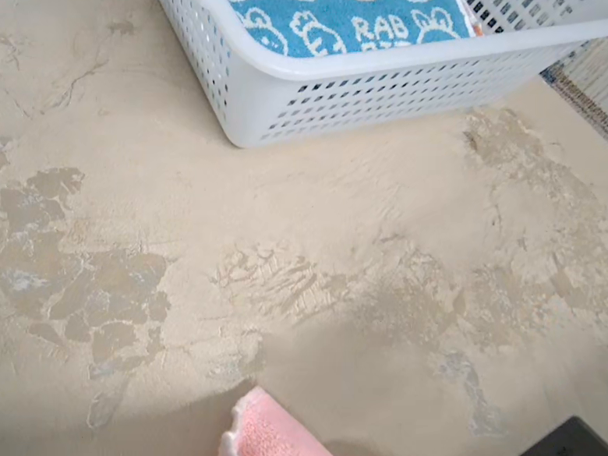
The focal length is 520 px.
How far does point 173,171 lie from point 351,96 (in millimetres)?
131

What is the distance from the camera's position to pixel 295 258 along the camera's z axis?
1.241 feet

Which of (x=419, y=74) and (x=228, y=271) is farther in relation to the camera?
(x=419, y=74)

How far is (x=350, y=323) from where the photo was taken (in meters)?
0.368

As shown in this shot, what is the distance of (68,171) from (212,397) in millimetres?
175

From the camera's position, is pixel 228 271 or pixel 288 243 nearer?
pixel 228 271

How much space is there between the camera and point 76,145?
356 mm

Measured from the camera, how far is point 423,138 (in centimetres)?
50.3

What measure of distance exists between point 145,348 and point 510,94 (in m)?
0.439

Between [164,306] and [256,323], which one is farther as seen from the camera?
[256,323]

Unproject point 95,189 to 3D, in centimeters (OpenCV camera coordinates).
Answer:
(-14.3, -2.6, 34.3)

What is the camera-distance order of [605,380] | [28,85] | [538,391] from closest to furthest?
[28,85] < [538,391] < [605,380]

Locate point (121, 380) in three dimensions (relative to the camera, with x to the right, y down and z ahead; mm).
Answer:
(-104, 81, 280)

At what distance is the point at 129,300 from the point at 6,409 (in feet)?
0.311

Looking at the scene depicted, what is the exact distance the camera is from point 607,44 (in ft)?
2.079

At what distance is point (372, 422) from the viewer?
13.13 inches

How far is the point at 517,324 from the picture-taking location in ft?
1.398

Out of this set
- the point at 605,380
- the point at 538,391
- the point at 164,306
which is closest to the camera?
the point at 164,306

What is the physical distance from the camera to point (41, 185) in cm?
32.7

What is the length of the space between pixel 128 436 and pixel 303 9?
353 mm

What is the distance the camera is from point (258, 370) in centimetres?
32.0

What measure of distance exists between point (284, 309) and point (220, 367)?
0.062 metres

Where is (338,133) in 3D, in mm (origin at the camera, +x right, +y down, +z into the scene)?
(22, -70, 466)
